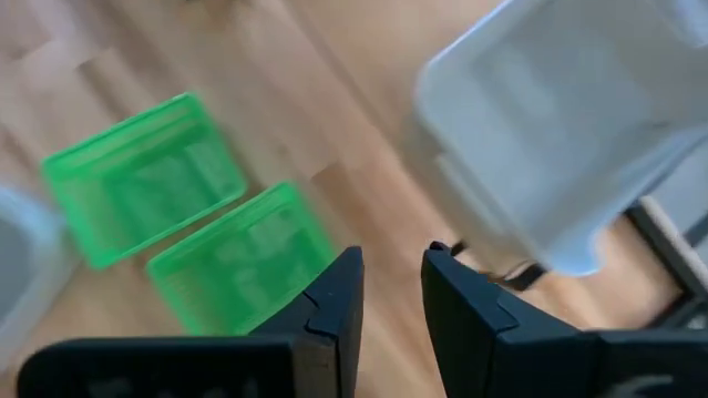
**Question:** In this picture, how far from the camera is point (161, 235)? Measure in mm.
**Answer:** Roughly 330 mm.

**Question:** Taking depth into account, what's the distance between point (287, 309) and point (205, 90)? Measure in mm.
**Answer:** roughly 393 mm

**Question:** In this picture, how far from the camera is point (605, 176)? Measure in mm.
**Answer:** That's 252 mm.

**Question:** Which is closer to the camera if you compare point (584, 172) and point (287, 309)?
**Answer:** Point (287, 309), it seems.

